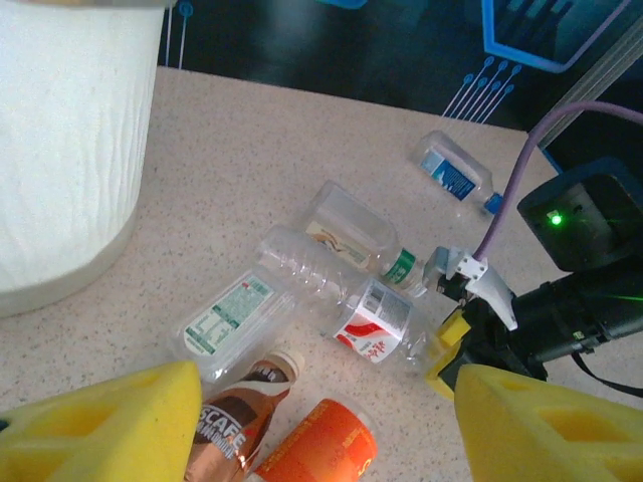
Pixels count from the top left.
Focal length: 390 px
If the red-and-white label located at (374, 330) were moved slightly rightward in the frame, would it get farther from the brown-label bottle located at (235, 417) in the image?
yes
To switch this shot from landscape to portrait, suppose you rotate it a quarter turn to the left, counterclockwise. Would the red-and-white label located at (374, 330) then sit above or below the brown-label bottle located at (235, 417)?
above
